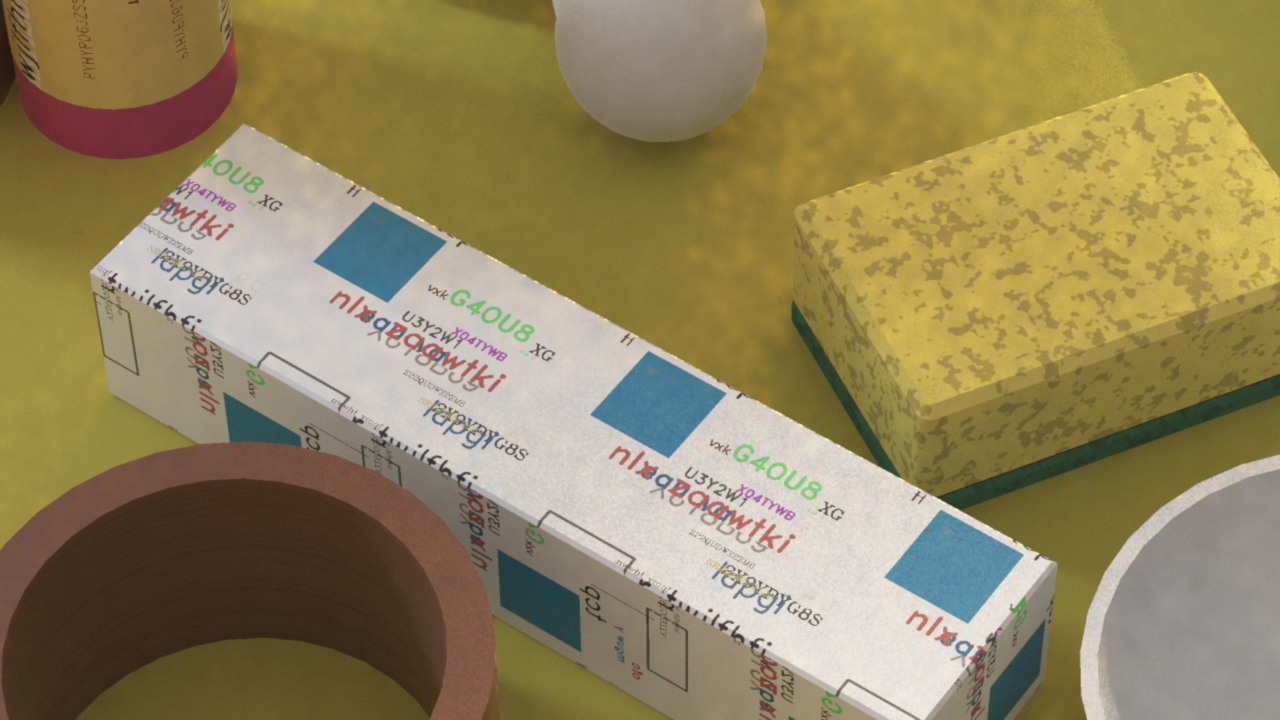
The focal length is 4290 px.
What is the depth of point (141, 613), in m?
0.777
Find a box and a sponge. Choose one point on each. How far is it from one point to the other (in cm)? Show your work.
Box: at (567, 458), depth ≈ 77.2 cm
Sponge: at (1048, 292), depth ≈ 80.0 cm
Offset in the image plane ≈ 9.4 cm
Depth offset = 80.0 - 77.2 = 2.8 cm
Straight-line distance = sqrt(offset in the image plane^2 + depth offset^2) = sqrt(9.4^2 + 2.8^2) = 9.8 cm
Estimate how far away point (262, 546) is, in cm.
77.1
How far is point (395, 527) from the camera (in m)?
0.749
